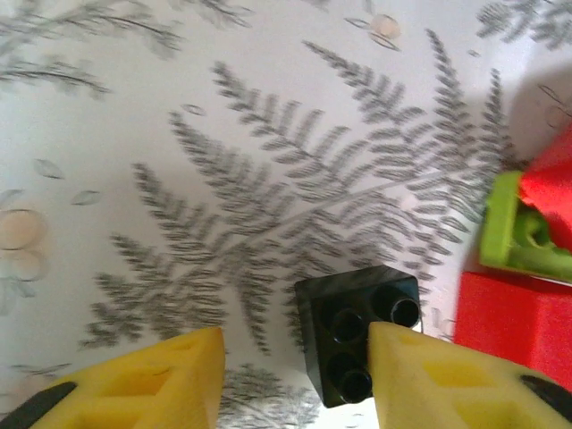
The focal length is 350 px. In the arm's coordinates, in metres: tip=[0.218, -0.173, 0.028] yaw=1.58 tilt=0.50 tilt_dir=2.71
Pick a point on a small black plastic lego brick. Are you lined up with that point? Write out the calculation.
Small black plastic lego brick: pixel (353, 313)
Spot straight below the gripper: (283, 324)
Offset right in the image: about 0.016 m
Offset up in the image: about 0.008 m
Image right, in the arm's axes = (cos(yaw), sin(yaw)) = (cos(1.58), sin(1.58)) = (-0.009, 1.000)
Image up, in the arm's axes = (-sin(yaw), cos(yaw)) = (-1.000, -0.009)
Move = offset right * image right + offset up * image up = 0.016 * (-0.009, 1.000) + 0.008 * (-1.000, -0.009) = (-0.008, 0.016) m
New position = tip + move = (0.218, -0.173) + (-0.008, 0.016) = (0.210, -0.157) m
Distance to move = sqrt((-0.008)^2 + 0.016^2) = 0.018 m
Lined up (within 0.02 m)? 0.018 < 0.02, so yes
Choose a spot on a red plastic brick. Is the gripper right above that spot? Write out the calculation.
Red plastic brick: pixel (509, 317)
Spot straight below the gripper: (283, 324)
Offset right in the image: about 0.061 m
Offset up in the image: about 0.004 m
Image right, in the arm's axes = (cos(yaw), sin(yaw)) = (cos(1.58), sin(1.58)) = (-0.009, 1.000)
Image up, in the arm's axes = (-sin(yaw), cos(yaw)) = (-1.000, -0.009)
Move = offset right * image right + offset up * image up = 0.061 * (-0.009, 1.000) + 0.004 * (-1.000, -0.009) = (-0.005, 0.061) m
New position = tip + move = (0.218, -0.173) + (-0.005, 0.061) = (0.213, -0.112) m
Distance to move = sqrt((-0.005)^2 + 0.061^2) = 0.061 m
Lined up (within 0.02 m)? 0.061 >= 0.02, so no
